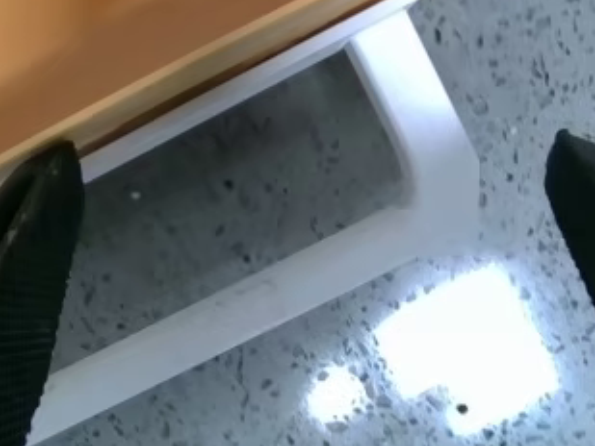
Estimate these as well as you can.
how much farther is the spot at pixel (180, 437) compared to the spot at pixel (266, 41)
A) 4.3 cm
B) 2.4 cm
C) 7.8 cm
D) 14.2 cm
=> C
What's the depth to the spot at pixel (491, 356)?
A) 32.9 cm
B) 19.3 cm
C) 11.3 cm
=> B
which is nearer, the spot at pixel (166, 237) or the spot at pixel (174, 339)
A) the spot at pixel (174, 339)
B) the spot at pixel (166, 237)
=> A
how far away is the spot at pixel (260, 198) from the camera in this shot
A) 42.4 cm
B) 18.6 cm
C) 28.1 cm
=> B
